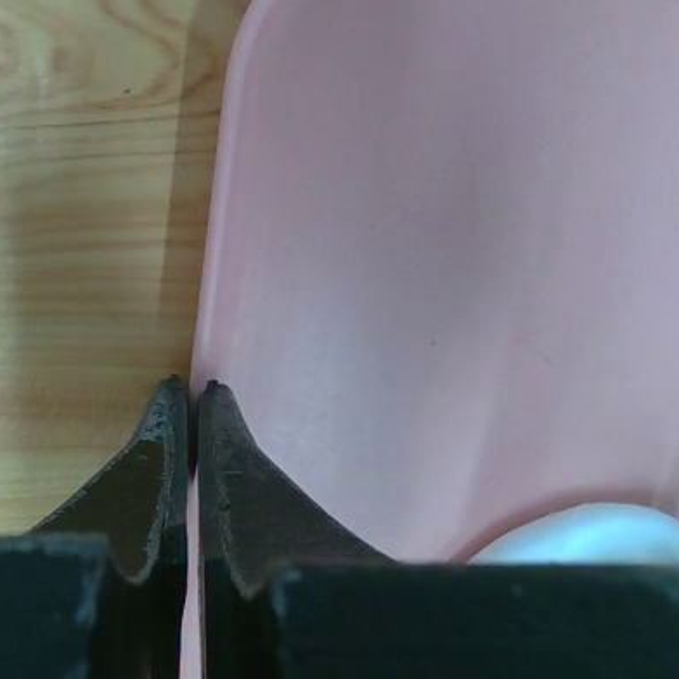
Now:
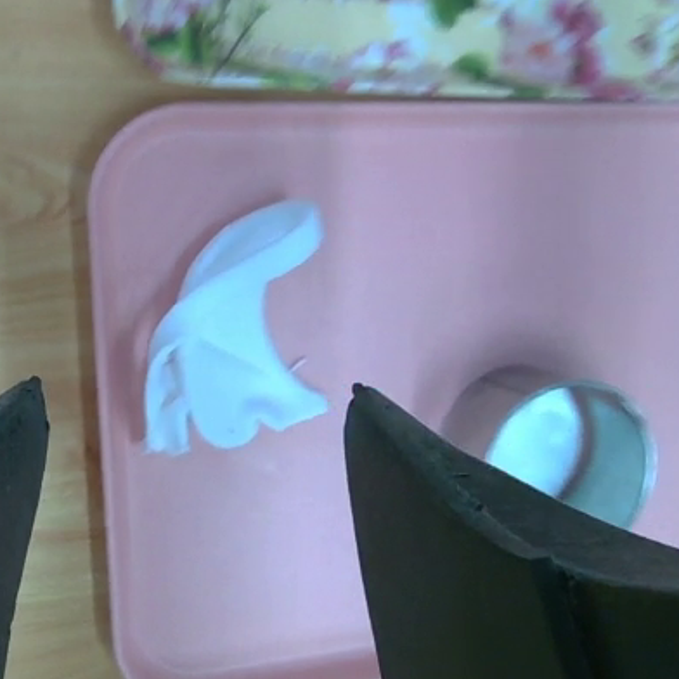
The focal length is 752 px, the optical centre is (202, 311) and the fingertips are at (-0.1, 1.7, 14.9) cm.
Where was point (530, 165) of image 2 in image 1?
out of view
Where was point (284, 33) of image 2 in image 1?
out of view
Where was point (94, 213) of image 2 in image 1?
[240, 85]
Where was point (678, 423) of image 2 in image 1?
out of view
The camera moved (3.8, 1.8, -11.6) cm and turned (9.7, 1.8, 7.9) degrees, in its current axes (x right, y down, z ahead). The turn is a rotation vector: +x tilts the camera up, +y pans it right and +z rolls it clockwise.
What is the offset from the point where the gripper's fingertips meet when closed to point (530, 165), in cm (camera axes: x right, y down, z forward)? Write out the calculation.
Same point in image 1: out of view, so can't triangulate
Depth ≈ 28.9 cm
Right of the camera = (x - centre x) * depth / focal length = (530 - 202) * 28.9 / 752 = 12.6 cm
Down from the camera = (y - centre y) * depth / focal length = (165 - 311) * 28.9 / 752 = -5.6 cm
Offset = (right, down, depth) - fingertips = (12.6, -5.6, 28.9) - (-0.1, 1.7, 14.9) = (12.7, -7.3, 14.0) cm
Between the fingers? no
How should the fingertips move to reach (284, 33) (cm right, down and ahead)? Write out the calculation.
Same point in image 1: out of view, so can't triangulate
Depth ≈ 26.3 cm
Right of the camera = (x - centre x) * depth / focal length = (284 - 202) * 26.3 / 752 = 2.9 cm
Down from the camera = (y - centre y) * depth / focal length = (33 - 311) * 26.3 / 752 = -9.7 cm
Offset = (right, down, depth) - fingertips = (2.9, -9.7, 26.3) - (-0.1, 1.7, 14.9) = (3.0, -11.4, 11.4) cm
Between the fingers? no
